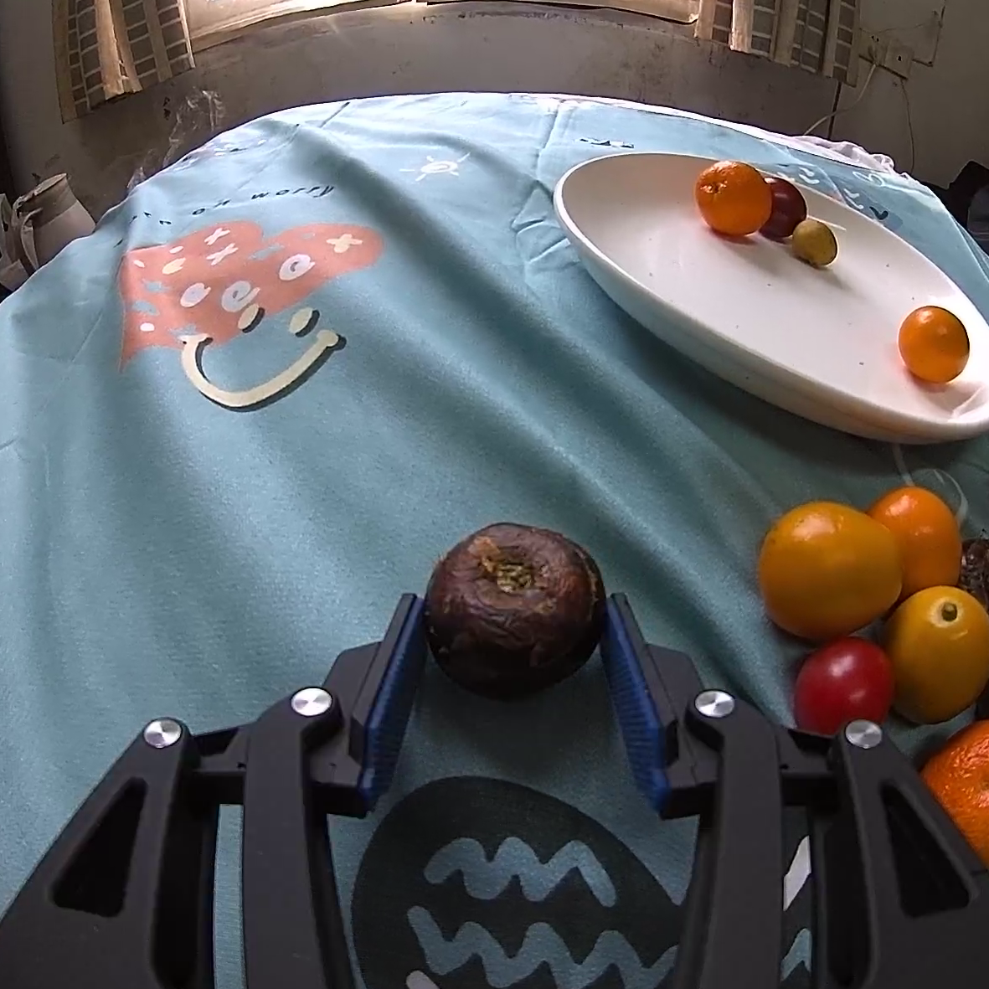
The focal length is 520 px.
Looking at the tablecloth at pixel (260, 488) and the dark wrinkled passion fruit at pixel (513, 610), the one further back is the tablecloth.
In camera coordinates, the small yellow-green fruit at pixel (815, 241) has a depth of 23.9 cm.
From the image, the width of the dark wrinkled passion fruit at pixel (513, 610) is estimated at 4.0 cm.
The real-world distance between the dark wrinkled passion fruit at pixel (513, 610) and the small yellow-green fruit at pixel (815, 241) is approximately 27.5 cm.
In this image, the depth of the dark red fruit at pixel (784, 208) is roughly 25.0 cm.
